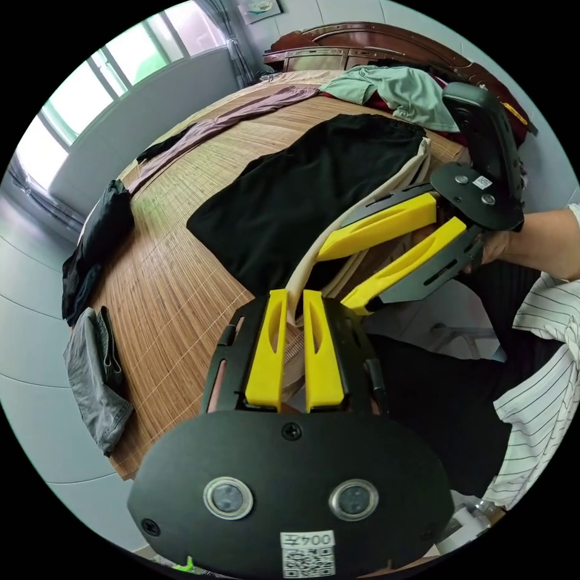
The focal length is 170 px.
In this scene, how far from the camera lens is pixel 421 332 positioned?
62.6cm

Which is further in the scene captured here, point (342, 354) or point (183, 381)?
point (183, 381)

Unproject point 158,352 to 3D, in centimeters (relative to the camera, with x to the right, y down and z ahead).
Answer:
(-22.7, 10.6, 23.9)

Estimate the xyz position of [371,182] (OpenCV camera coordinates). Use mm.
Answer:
(135, -178, 240)

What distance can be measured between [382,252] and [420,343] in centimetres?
65.6

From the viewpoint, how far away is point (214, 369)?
0.07 m

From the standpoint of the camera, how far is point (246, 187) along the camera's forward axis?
28.2 centimetres

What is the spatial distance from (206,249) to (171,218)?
0.18 m

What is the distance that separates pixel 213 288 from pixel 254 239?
0.10m

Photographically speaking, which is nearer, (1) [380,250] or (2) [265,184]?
(1) [380,250]

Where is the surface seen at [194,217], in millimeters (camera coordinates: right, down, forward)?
(-172, -131, 272)

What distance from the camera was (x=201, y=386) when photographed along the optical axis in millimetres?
207

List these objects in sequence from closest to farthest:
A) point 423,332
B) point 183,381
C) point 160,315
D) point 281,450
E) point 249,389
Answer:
point 281,450 → point 249,389 → point 183,381 → point 160,315 → point 423,332

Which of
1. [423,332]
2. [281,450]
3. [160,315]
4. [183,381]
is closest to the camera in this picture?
[281,450]

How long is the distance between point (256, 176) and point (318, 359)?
0.33 m

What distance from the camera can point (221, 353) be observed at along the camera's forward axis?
0.08 metres

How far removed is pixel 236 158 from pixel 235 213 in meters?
0.24

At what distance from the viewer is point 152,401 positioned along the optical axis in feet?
0.69

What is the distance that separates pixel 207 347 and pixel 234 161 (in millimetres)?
432

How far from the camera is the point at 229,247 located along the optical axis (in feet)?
0.82

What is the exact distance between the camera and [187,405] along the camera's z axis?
0.20m

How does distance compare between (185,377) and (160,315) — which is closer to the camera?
(185,377)

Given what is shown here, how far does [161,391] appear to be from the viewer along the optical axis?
215 millimetres
